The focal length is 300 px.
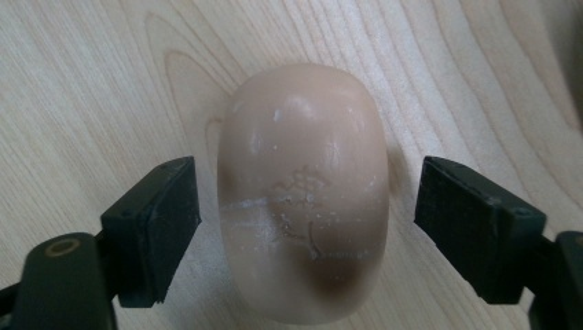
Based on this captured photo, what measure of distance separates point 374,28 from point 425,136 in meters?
0.04

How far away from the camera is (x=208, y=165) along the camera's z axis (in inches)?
4.67

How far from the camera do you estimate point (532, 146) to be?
11.1 cm

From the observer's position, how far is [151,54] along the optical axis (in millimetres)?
113

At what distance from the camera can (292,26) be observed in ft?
0.36

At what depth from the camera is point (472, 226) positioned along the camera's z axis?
73mm

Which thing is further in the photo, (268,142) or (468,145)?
(468,145)

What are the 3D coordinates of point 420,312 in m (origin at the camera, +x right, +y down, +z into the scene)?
(0.054, 0.061, 0.124)

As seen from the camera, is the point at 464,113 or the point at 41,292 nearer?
the point at 41,292

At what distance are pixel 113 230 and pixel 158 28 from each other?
8.1cm

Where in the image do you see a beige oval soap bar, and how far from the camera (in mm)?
(303, 191), 80 mm

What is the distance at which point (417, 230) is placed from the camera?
11.8cm

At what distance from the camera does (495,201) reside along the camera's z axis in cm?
6.8

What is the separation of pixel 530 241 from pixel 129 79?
0.441 feet

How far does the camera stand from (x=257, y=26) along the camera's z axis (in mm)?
109

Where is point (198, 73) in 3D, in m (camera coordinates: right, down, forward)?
(-0.035, -0.035, 0.113)

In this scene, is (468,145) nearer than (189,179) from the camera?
No

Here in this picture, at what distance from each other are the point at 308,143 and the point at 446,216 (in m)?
0.04
